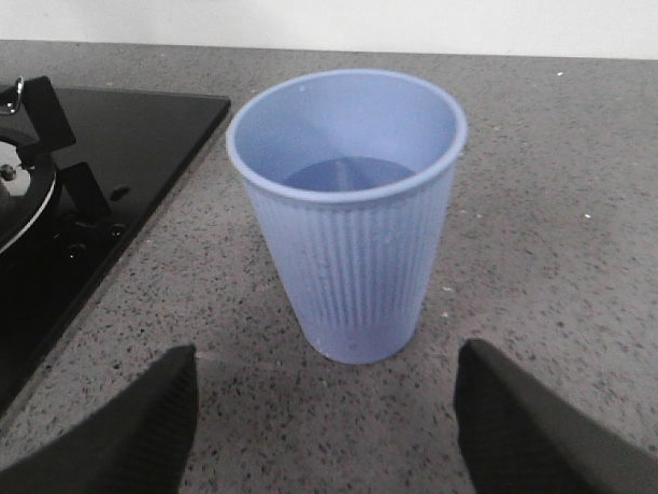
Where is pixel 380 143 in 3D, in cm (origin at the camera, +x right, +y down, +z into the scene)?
(2.2, -4.4, 22.2)

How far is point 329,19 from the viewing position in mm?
453

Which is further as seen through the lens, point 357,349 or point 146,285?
point 146,285

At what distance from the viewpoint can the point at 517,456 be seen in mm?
86

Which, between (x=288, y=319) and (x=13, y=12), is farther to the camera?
(x=13, y=12)

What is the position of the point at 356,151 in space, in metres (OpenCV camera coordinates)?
(0.012, -0.042, 0.228)

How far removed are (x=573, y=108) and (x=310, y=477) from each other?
12.07 inches

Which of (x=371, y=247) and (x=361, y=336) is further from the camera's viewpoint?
(x=361, y=336)

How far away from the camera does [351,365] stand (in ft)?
0.778

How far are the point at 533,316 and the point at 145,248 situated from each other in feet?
0.693

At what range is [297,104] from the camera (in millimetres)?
213

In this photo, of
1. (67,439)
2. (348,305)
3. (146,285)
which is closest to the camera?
(67,439)

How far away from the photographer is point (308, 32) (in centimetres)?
46.6

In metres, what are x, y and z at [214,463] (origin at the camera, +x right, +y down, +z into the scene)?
(-0.045, 0.085, 0.211)

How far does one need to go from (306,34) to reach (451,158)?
350 millimetres

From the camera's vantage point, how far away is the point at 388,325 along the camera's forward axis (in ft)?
0.703

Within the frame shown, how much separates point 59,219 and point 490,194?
0.846ft

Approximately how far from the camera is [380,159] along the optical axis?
225 millimetres

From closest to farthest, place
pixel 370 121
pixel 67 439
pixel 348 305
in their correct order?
pixel 67 439 < pixel 348 305 < pixel 370 121

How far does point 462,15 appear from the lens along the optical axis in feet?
1.397

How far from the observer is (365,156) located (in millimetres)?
228

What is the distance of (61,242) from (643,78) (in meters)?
0.412

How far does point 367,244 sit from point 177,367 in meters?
0.087
